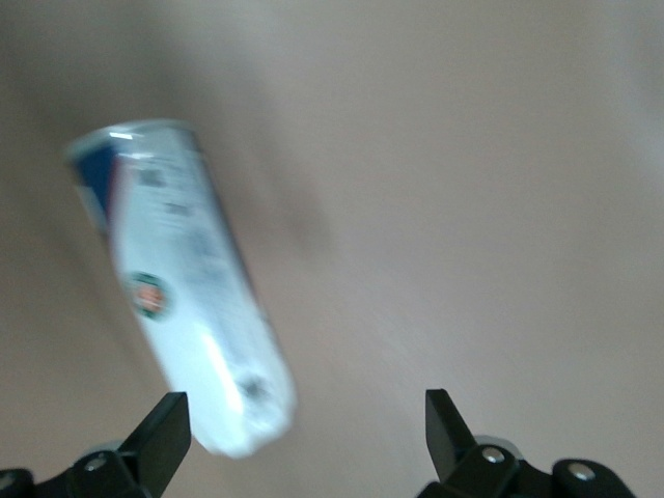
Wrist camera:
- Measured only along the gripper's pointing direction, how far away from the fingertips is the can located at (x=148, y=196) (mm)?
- Approx. 75 millimeters.
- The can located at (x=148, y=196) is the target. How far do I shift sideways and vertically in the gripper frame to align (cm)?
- The gripper should go 9.4 centimeters left and 8.3 centimeters up.
